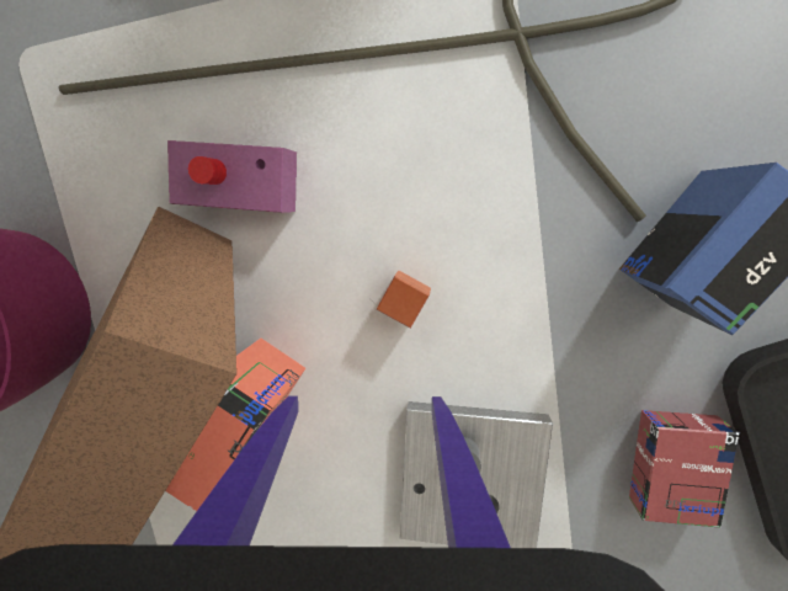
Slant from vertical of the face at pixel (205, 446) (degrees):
90
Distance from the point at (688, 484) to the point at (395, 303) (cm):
18.4
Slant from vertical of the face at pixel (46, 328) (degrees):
4
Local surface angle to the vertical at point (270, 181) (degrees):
90
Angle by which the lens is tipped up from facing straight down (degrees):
13
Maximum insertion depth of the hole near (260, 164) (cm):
0.5
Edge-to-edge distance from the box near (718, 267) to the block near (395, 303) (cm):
10.1
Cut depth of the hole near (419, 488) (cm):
0.6
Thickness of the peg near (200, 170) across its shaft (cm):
1.3
